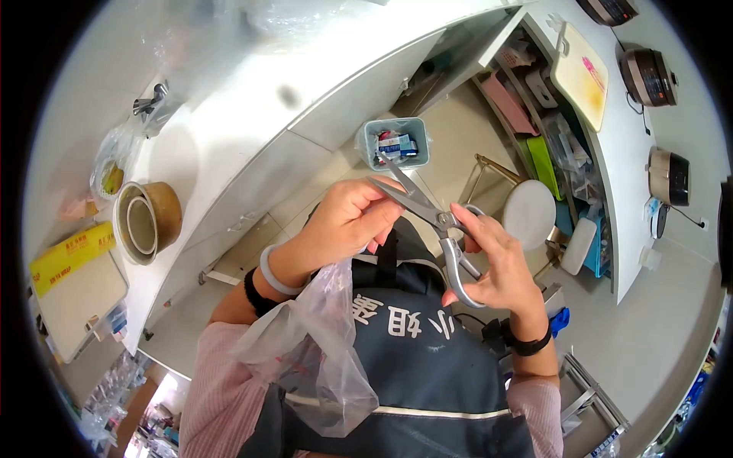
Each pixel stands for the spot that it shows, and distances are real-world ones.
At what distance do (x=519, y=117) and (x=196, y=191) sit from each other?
1322 mm

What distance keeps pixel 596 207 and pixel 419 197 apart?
1119 mm

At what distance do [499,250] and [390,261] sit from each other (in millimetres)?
187

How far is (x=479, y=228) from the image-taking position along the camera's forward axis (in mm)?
223

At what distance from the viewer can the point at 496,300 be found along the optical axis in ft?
0.762

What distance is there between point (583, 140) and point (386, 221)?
964 mm

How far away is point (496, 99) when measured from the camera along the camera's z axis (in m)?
0.969

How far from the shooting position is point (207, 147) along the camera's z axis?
33.0 cm

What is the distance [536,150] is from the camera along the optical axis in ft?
3.449

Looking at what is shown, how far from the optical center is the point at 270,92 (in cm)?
31.2

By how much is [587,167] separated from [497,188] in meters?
0.685

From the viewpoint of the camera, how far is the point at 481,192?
1386mm

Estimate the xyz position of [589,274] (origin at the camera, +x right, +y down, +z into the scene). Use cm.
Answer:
(139.8, 26.0, 108.4)

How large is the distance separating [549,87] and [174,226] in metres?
1.325

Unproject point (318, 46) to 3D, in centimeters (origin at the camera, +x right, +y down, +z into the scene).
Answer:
(-10.5, -32.5, 29.6)

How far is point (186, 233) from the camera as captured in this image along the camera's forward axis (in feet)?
1.241

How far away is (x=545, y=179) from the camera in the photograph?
1075 millimetres

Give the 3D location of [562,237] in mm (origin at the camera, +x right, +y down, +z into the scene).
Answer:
(998, 13, 1001)
